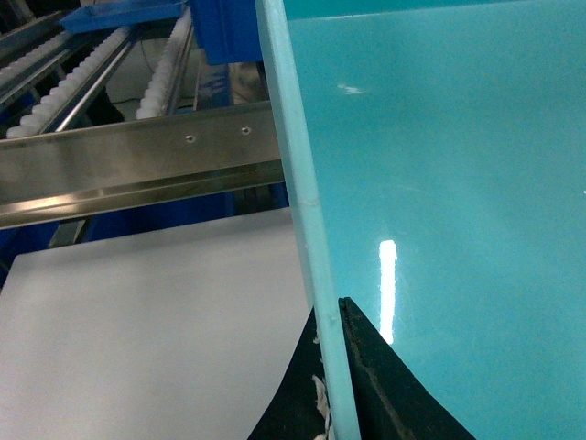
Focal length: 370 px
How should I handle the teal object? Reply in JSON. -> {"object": "teal object", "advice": "Hold it by the rim and keep it level when moving it."}
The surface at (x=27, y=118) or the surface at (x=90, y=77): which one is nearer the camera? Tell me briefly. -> Should be the surface at (x=27, y=118).
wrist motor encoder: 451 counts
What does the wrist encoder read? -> 451 counts
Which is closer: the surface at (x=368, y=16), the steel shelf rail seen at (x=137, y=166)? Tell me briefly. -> The surface at (x=368, y=16), by the look of it.
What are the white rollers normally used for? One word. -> Conveying
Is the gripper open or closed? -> The gripper looks closed or nearly closed, with its dark tips close together.
